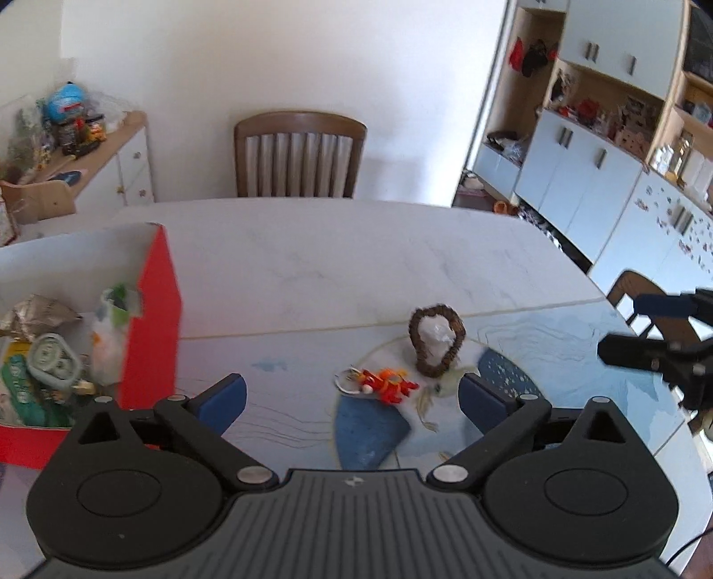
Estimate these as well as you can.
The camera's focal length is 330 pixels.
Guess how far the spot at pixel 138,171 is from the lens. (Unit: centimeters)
85.1 centimeters
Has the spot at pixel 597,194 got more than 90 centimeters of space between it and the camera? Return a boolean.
true
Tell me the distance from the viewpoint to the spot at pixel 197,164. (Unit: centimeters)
104.3 centimeters
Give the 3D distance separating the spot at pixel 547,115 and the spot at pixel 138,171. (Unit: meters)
2.591 meters
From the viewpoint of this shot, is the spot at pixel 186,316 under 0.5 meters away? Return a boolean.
true
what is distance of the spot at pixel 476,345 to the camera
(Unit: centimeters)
37.6 centimeters
